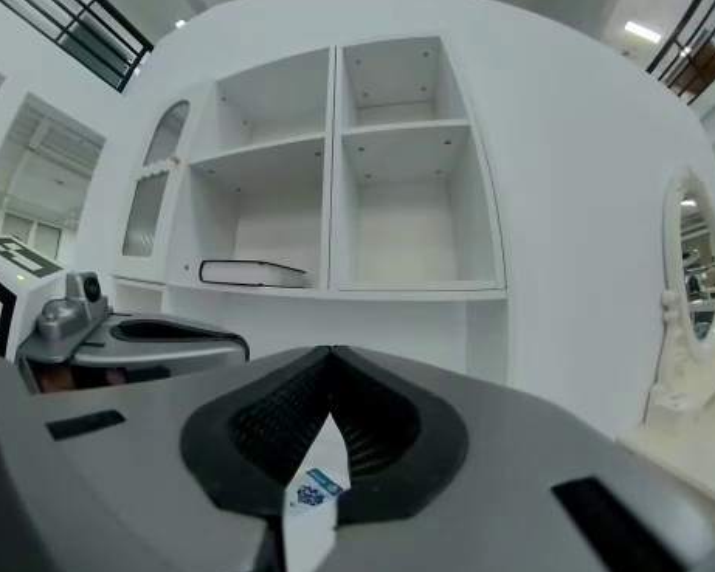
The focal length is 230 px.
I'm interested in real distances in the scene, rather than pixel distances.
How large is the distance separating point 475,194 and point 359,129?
256mm

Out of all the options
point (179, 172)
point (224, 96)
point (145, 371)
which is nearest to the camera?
point (145, 371)

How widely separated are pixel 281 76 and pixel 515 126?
727mm

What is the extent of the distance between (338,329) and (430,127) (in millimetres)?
523

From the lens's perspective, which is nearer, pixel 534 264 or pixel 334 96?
pixel 334 96

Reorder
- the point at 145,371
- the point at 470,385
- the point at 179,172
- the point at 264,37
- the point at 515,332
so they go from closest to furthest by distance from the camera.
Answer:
the point at 470,385 → the point at 145,371 → the point at 515,332 → the point at 179,172 → the point at 264,37

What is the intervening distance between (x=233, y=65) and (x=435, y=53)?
0.981 metres

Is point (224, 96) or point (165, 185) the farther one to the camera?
point (224, 96)

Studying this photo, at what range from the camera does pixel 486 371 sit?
43.1 centimetres

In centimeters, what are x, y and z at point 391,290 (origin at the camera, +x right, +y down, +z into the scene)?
(5.4, 0.8, 37.7)

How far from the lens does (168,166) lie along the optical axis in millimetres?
463

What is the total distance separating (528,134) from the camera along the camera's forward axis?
52.3 centimetres

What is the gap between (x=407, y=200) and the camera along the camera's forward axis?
601 millimetres

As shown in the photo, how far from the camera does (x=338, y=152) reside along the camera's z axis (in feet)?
1.296

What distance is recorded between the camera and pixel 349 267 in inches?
18.58

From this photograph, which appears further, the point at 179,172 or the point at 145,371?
the point at 179,172

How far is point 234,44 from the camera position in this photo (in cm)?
74.6

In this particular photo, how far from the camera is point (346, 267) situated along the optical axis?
44.1cm

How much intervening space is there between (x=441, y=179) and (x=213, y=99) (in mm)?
725

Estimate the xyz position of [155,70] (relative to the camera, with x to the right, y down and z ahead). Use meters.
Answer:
(-1.504, -1.530, 0.897)

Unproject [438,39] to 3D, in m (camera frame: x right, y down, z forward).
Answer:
(0.217, -0.584, 0.366)

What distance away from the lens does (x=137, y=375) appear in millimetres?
97

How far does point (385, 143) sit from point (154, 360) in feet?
1.620
